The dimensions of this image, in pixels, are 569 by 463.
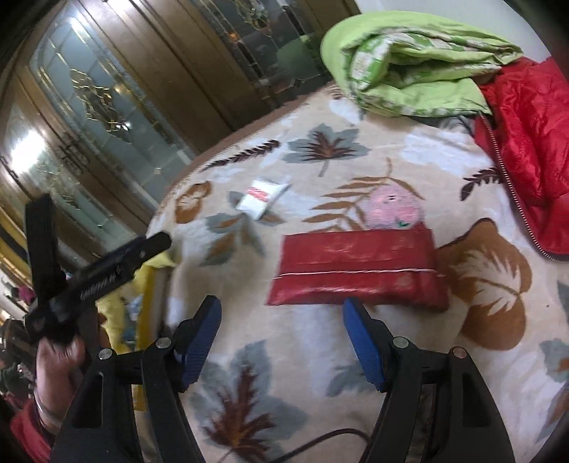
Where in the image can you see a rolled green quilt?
[408,64]

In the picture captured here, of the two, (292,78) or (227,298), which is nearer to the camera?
(227,298)

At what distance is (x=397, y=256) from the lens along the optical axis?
167mm

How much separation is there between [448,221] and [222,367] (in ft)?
0.94

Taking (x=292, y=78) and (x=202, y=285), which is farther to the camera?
(x=292, y=78)

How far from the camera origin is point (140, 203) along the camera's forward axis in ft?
3.77

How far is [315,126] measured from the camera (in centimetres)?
39.1

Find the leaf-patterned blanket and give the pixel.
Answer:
(479, 356)

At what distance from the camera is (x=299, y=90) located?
79.0cm

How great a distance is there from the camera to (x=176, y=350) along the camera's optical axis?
0.07m

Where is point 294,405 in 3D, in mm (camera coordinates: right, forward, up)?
(11, 154, -143)

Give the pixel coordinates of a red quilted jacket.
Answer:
(530, 142)

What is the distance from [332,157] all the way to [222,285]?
0.24 m

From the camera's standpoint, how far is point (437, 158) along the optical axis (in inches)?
8.32

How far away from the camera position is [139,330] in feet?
0.78

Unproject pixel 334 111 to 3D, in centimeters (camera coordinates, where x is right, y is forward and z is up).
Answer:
(10.7, 38.4, 26.6)

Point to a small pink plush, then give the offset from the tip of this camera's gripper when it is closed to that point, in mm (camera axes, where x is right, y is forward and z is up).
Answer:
[391,206], offset (107, 67, 71)

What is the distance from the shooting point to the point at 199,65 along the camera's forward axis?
0.64 m

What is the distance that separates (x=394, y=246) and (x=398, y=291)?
0.129ft

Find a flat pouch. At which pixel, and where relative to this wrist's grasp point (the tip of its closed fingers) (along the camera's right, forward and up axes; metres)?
[355,272], offset (0.062, 0.050, 0.010)

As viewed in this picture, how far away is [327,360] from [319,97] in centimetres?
51.7

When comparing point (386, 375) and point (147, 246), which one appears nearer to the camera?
point (386, 375)
